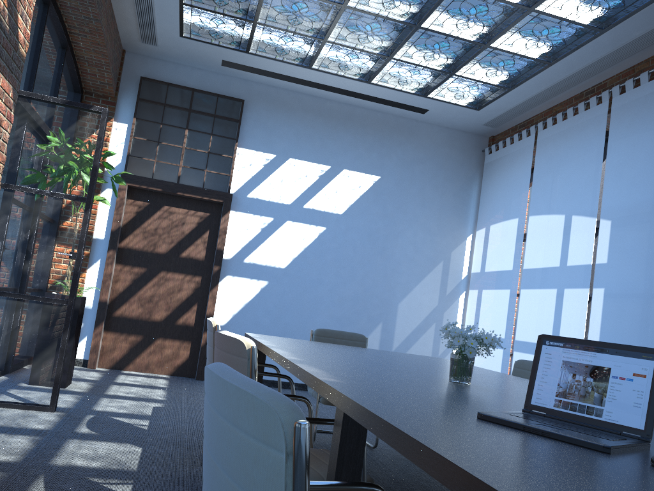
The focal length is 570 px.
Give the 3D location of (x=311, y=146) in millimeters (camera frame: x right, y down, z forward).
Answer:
(-206, -1665, 7770)

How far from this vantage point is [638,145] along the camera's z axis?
540 cm

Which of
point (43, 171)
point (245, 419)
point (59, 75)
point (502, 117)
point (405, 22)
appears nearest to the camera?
point (245, 419)

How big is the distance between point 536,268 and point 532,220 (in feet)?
2.09

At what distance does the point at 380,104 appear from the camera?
7.77m

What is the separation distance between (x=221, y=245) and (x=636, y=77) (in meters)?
5.00

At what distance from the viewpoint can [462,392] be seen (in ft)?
7.78

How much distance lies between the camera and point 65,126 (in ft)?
15.0

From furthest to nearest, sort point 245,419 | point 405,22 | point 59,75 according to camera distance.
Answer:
1. point 59,75
2. point 405,22
3. point 245,419

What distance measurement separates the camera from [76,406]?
4.72 metres

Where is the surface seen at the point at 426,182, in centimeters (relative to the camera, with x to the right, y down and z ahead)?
(144, -123, 817)

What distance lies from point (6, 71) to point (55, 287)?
179 centimetres

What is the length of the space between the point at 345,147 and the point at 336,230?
1.17 m

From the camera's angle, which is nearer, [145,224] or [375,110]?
[145,224]

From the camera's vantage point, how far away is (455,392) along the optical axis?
2.33 meters

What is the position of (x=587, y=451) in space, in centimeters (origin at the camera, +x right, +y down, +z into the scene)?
(65, 45, 140)

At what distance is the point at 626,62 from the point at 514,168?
1.98m

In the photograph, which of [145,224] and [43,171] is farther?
[145,224]

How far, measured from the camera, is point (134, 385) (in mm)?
6166

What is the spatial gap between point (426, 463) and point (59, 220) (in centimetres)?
416

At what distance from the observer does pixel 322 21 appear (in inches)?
229

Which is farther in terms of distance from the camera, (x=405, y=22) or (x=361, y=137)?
(x=361, y=137)

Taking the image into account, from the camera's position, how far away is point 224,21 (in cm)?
611
